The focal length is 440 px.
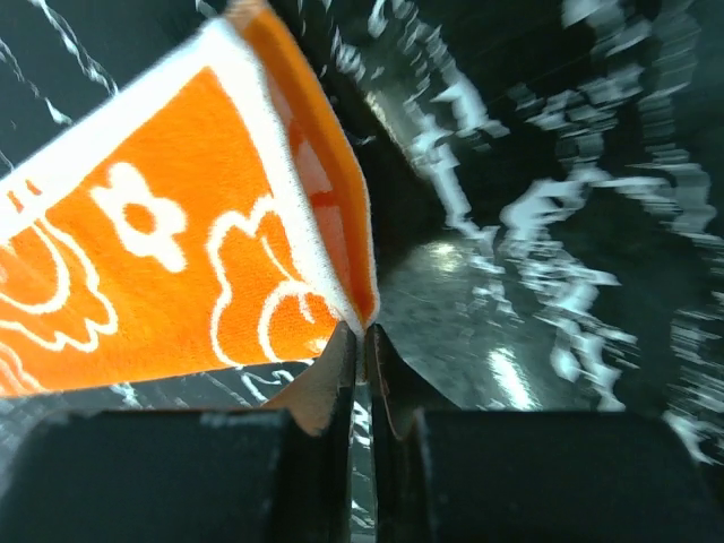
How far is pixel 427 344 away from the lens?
18.9cm

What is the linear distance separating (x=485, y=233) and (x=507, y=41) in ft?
0.191

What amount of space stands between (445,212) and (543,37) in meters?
0.058

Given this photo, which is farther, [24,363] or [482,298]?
[24,363]

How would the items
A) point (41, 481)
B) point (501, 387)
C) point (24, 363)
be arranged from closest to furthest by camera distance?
1. point (41, 481)
2. point (501, 387)
3. point (24, 363)

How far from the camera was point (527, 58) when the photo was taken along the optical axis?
0.380 feet

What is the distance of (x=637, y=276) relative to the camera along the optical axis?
0.140 meters

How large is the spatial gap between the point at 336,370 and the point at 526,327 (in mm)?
94

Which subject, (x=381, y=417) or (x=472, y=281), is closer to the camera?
(x=381, y=417)

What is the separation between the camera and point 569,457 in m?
0.032

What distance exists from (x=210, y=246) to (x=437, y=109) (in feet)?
0.347

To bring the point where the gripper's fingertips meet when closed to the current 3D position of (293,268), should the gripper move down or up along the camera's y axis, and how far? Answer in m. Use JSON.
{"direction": "up", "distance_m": 0.022}

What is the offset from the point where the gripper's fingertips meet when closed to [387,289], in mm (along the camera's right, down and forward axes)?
(10, -14, 29)

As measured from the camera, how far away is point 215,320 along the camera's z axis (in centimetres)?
20.9

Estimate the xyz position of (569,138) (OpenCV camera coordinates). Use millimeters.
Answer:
(57, -39, 124)

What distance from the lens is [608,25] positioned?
0.349 feet

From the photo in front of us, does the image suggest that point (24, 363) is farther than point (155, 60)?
Yes

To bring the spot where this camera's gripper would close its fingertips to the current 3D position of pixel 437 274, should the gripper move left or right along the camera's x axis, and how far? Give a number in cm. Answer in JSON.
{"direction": "right", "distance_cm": 2.8}

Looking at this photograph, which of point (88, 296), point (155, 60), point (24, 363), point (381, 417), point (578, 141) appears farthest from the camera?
point (24, 363)

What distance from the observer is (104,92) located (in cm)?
16.9

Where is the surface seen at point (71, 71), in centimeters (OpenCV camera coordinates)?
(-11.3, -7.9, 16.8)

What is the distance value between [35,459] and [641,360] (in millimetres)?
177

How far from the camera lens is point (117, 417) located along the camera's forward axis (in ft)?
0.111

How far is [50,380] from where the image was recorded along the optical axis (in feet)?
1.010

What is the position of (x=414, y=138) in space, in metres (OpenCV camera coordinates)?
(0.015, -0.043, 0.139)

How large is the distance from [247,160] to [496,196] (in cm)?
8.4

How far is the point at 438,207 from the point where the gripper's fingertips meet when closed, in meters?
0.050
